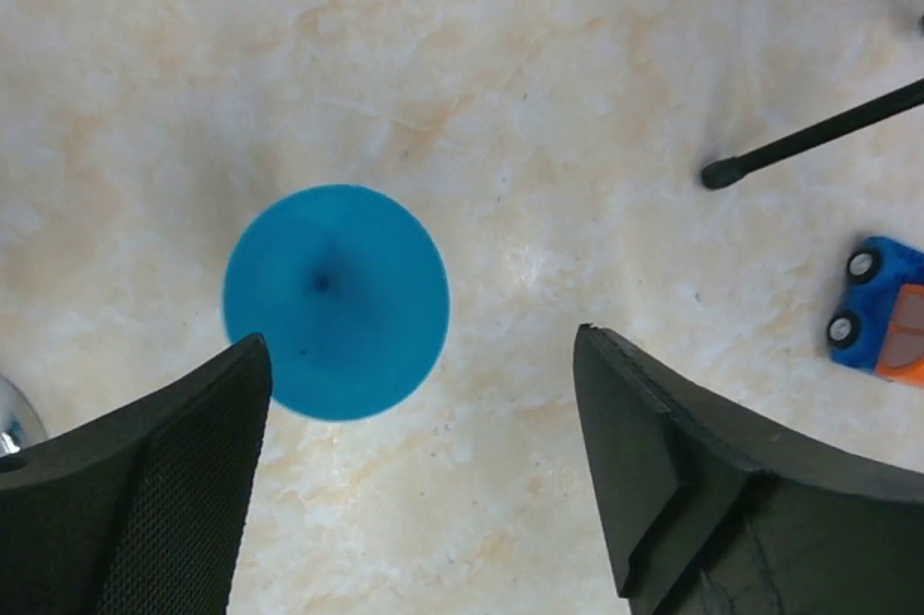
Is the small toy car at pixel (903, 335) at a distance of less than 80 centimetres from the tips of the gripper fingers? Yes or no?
Yes.
